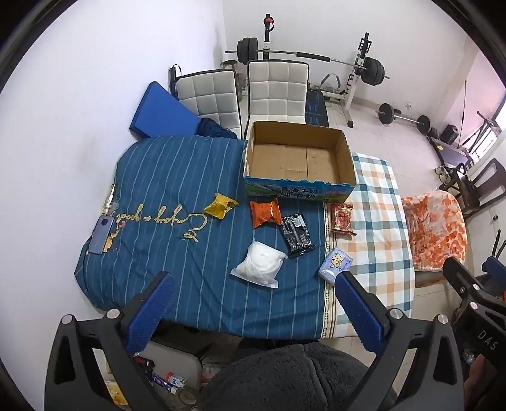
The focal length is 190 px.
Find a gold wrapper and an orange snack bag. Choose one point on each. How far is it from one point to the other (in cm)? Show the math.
Gold wrapper: at (222, 203), depth ≈ 59.0 cm
Orange snack bag: at (262, 211), depth ≈ 57.8 cm
Offset in the image plane ≈ 12.6 cm
Depth offset = 59.0 − 57.8 = 1.2 cm
Straight-line distance = √(offset in the image plane² + depth offset²) = √(12.6² + 1.2²) = 12.7 cm
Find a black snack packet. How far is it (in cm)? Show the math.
Location: (294, 229)
Opposite edges: (284, 238), (308, 231)
Span in pixels = √((308 − 284)² + (238 − 231)²) = 25 px
Physical span ≈ 7.5 cm
Distance = focal length × physical span / span in pixels = 190 × 7.5 / 25 = 57.0 cm
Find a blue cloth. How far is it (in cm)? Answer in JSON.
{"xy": [169, 171], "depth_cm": 65.9}
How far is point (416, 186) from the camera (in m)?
1.496
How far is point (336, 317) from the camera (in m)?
0.461
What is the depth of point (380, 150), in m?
1.679
